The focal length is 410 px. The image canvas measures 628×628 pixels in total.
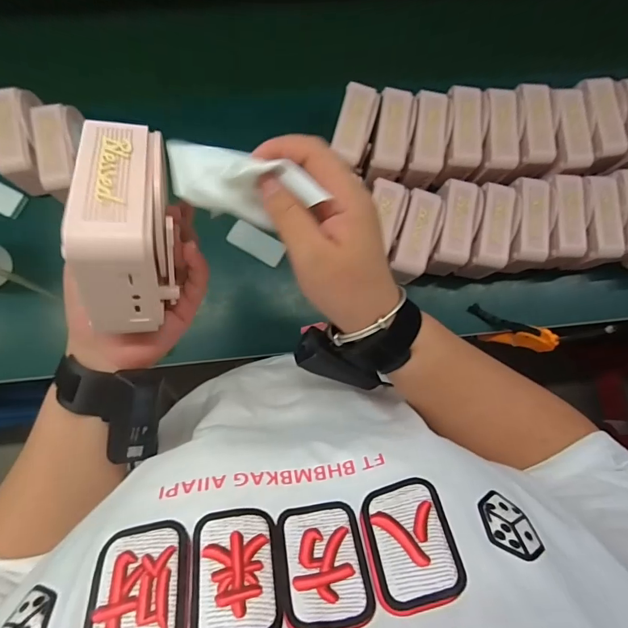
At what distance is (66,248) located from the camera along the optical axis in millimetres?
226

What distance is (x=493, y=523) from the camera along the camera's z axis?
199mm

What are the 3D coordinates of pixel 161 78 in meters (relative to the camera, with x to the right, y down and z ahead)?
(-0.348, -0.538, 0.943)

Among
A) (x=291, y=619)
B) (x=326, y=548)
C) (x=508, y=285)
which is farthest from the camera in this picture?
(x=508, y=285)

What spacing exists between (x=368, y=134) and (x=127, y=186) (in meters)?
0.432

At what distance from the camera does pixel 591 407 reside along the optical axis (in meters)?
1.260

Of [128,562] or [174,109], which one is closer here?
[128,562]

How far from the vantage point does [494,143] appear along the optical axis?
1.993 feet

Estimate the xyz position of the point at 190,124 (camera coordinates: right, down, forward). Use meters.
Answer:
(-0.302, -0.462, 1.008)

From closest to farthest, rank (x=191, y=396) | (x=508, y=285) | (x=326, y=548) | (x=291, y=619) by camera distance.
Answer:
(x=291, y=619) → (x=326, y=548) → (x=191, y=396) → (x=508, y=285)

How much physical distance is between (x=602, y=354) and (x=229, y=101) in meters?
1.192

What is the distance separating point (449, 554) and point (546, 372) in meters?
1.355

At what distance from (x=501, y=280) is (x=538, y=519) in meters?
0.523

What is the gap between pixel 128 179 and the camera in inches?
10.06

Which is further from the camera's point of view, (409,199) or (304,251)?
(409,199)

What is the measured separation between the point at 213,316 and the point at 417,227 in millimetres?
345

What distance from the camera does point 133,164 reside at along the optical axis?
26.4 centimetres

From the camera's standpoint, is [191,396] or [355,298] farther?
[191,396]

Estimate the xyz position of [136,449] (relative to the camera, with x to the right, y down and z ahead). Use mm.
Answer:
(-129, 98, 299)

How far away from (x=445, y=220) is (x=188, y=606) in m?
0.539

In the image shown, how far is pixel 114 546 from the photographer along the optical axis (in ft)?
0.638

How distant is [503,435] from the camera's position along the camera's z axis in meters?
0.296

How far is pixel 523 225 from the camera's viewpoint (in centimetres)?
59.2
